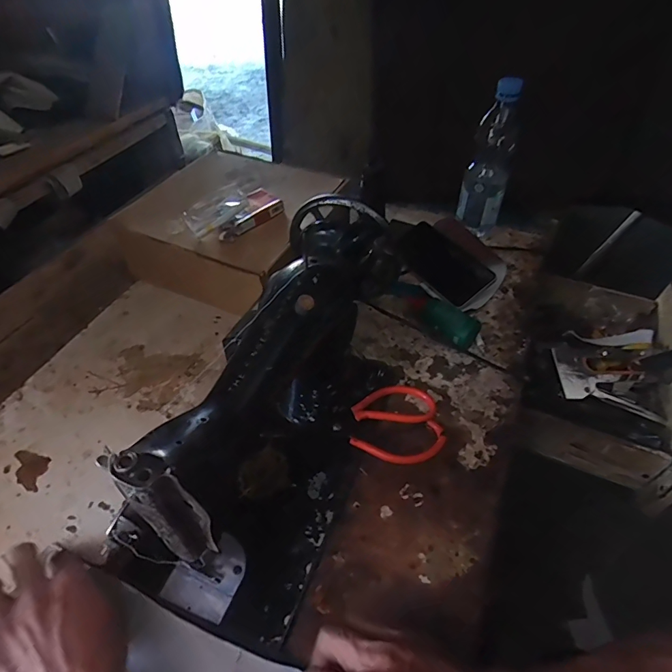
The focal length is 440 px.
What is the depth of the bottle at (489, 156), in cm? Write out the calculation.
Edges: (513, 76), (471, 231)
True size ≈ 24.3 cm
Size in pixels = √((513 − 471)² + (231 − 76)²) = 161 px
Depth = focal length × true size / size in pixels = 440 × 24.3 / 161 = 66.4 cm
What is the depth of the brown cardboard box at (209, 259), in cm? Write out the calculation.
Edges: (112, 220), (345, 180)
True size ≈ 36.8 cm
Size in pixels = √((345 − 112)² + (220 − 180)²) = 236 px
Depth = focal length × true size / size in pixels = 440 × 36.8 / 236 = 68.6 cm
